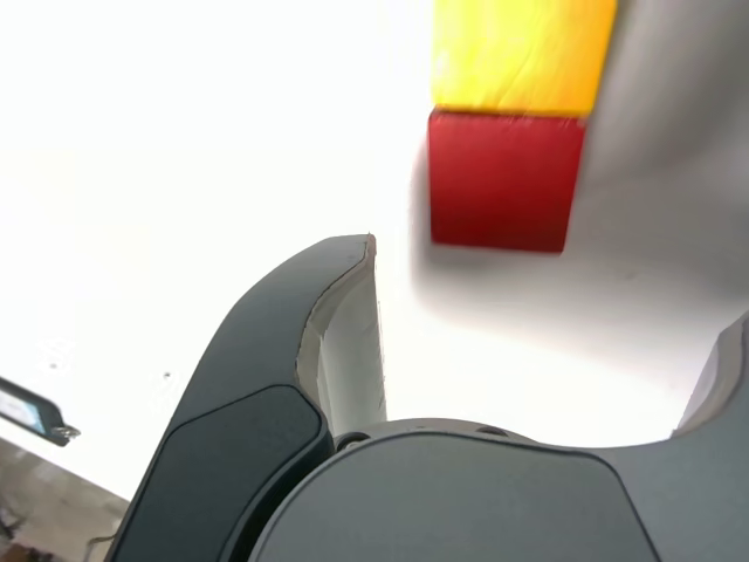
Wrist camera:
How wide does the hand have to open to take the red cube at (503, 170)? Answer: 0.038 m
